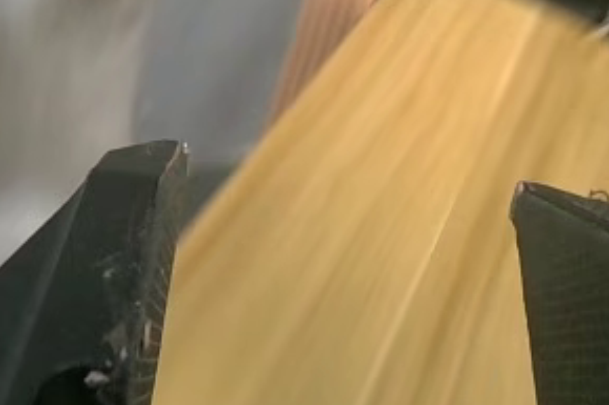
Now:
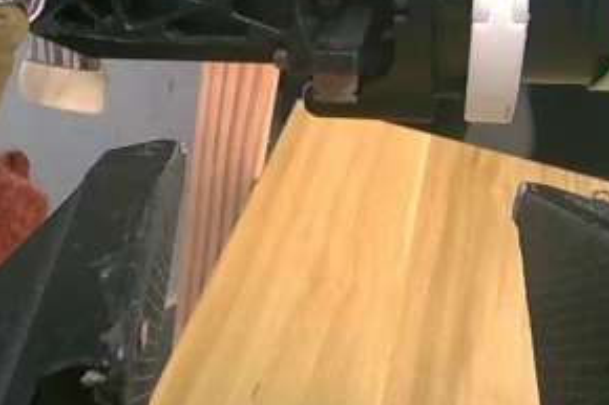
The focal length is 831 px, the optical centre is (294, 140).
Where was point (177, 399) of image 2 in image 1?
[259, 179]
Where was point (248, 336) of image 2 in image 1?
[334, 144]
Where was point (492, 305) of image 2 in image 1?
[569, 174]
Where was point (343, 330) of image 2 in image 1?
[423, 161]
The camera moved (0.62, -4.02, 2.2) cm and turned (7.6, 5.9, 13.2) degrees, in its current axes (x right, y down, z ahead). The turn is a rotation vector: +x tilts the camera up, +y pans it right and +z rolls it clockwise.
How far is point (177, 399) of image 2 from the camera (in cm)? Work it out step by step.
Match in image 1: (259, 179)
Lens distortion: small
With the camera's turn undone = (259, 179) rotated by (-7.6, -5.9, -13.2) degrees = (195, 308)
Disparity in y = 308 - 399 = -91 px
Pixels from centre = 308 - 140 = 168 px
Depth = (focal length * move down - pixels from centre * move ahead) / disparity = (831 * (-4.02) - 168 * 2.2) / (-91) = (-3340.62 - 369.6) / (-91) = -3710.22 / (-91) = 40.8 cm
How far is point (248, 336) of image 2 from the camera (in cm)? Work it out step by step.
Match in image 1: (334, 144)
Lens distortion: small
With the camera's turn undone = (334, 144) rotated by (-7.6, -5.9, -13.2) degrees = (262, 255)
Disparity in y = 255 - 336 = -81 px
Pixels from centre = 255 - 140 = 115 px
Depth = (focal length * move down - pixels from centre * move ahead) / disparity = (831 * (-4.02) - 115 * 2.2) / (-81) = (-3340.62 - 253) / (-81) = -3593.62 / (-81) = 44.4 cm
